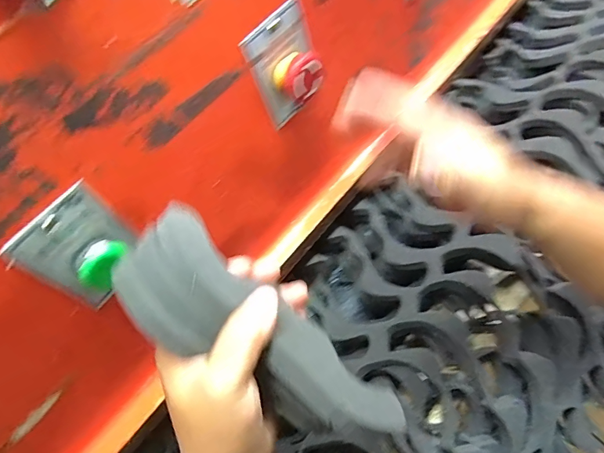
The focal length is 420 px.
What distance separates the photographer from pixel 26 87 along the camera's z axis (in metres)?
0.237

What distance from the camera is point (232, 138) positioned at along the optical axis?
1.225 ft

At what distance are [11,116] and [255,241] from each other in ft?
0.819

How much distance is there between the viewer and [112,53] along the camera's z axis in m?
0.263

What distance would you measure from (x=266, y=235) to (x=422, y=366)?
0.210 m

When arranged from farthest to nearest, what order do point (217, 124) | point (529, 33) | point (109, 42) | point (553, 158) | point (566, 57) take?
point (529, 33)
point (566, 57)
point (553, 158)
point (217, 124)
point (109, 42)

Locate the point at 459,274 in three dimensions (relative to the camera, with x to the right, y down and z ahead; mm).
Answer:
(165, 51, 429)

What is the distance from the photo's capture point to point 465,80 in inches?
22.44

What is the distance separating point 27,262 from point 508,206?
0.316m

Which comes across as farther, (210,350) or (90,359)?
(90,359)

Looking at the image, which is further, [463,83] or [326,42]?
[463,83]

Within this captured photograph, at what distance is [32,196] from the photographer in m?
0.266

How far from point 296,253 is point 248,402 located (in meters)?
0.257

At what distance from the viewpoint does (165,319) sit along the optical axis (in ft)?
0.764

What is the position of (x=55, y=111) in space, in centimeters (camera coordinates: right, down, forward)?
(-13.9, -6.4, 25.3)

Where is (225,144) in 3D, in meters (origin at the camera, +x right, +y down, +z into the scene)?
(-0.065, -0.069, 0.370)

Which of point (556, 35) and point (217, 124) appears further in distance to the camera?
point (556, 35)

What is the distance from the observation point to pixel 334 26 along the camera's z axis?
0.391 m

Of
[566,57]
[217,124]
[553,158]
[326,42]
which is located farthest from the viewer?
[566,57]

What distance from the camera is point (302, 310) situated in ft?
0.929

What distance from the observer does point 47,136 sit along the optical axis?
0.257 meters

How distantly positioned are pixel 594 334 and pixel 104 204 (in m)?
0.457

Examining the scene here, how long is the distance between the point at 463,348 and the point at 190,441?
26.7 cm
